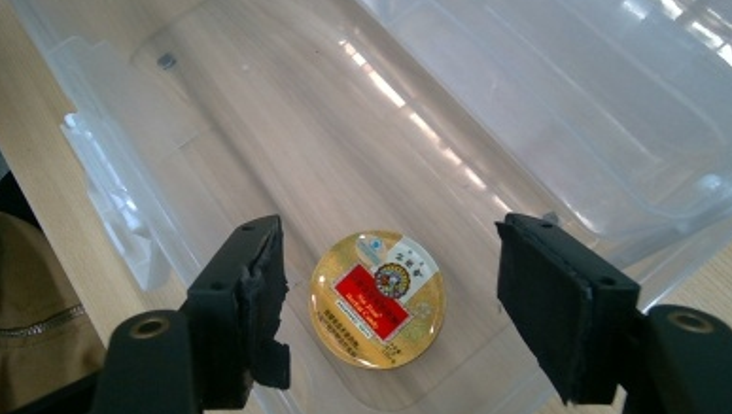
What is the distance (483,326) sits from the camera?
221mm

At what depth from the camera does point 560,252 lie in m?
0.079

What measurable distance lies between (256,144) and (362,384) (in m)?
0.159

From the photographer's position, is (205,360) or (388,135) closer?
(205,360)

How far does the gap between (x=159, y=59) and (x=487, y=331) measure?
282 mm

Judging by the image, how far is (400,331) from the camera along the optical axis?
0.651 feet

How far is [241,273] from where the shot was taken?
74 millimetres

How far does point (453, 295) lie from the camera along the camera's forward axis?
0.227 metres

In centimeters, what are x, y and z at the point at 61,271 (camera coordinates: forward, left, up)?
(29.0, 22.0, -4.7)

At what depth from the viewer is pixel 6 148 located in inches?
11.06

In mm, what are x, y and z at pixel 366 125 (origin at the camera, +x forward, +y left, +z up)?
(263, 0, 52)

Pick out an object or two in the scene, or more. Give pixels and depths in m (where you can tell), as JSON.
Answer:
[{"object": "gold tin", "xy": [379, 299], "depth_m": 0.204}, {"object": "clear box", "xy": [564, 165]}]

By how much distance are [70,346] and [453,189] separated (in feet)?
0.870

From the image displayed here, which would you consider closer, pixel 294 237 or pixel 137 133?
pixel 294 237

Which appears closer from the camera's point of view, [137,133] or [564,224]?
[564,224]

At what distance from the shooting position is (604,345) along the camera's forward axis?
0.070 metres

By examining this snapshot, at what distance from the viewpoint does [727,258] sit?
0.225 meters

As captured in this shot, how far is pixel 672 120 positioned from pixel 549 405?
184mm
